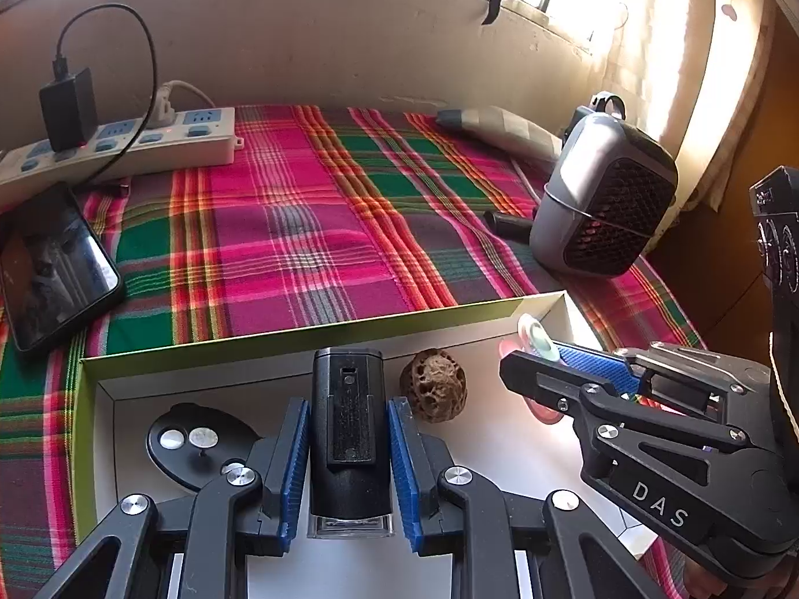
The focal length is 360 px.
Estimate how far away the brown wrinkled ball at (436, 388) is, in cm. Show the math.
True size ≈ 3.1 cm
Endpoints: (416, 354), (453, 417)
Size in pixels = √((453 − 416)² + (417 − 354)²) = 73 px
Depth = focal length × true size ÷ size in pixels = 360 × 3.1 ÷ 73 = 15.3 cm
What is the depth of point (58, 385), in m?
0.129
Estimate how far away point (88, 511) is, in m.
0.081
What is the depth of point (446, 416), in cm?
14.1
